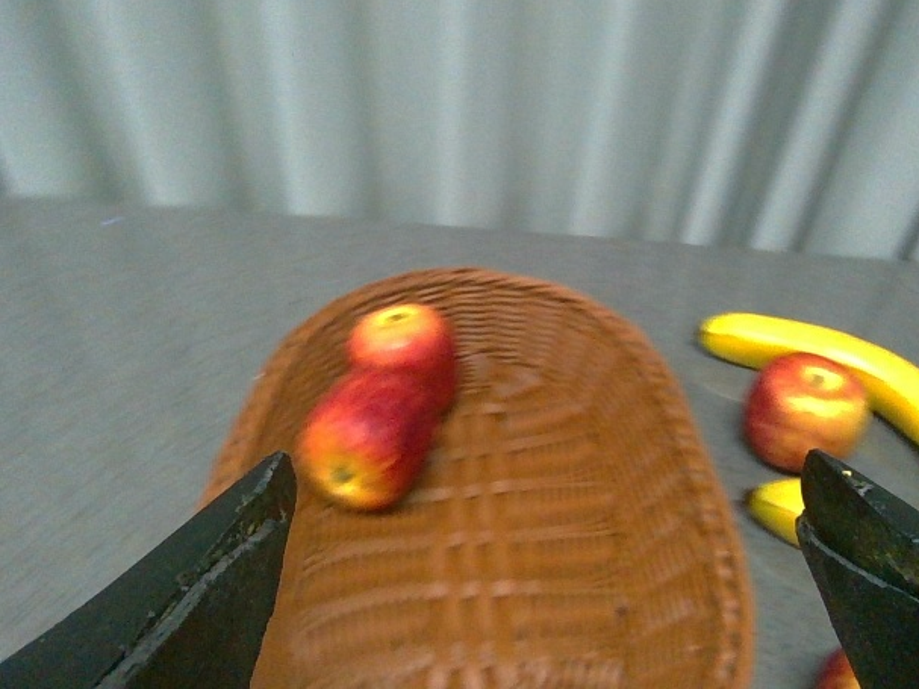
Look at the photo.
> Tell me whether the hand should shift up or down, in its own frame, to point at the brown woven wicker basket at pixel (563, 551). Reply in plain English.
It's down in the gripper's frame.
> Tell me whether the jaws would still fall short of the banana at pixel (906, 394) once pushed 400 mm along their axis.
no
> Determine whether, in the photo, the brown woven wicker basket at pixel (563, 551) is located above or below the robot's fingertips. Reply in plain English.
The brown woven wicker basket at pixel (563, 551) appears below the robot's fingertips in the photo.
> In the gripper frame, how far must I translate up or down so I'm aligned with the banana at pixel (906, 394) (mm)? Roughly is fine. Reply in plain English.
The gripper should go 169 mm down.
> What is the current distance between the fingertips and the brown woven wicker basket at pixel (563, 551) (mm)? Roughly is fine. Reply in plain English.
232 mm away.
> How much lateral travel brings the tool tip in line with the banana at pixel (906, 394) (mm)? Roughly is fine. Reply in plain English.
Should be 278 mm to the right.
